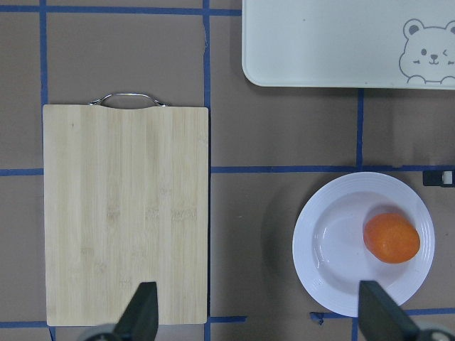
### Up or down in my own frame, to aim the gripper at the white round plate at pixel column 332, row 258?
down

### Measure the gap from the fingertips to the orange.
37.4cm

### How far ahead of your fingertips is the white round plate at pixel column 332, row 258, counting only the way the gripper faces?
35.3cm

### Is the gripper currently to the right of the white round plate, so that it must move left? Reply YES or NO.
NO

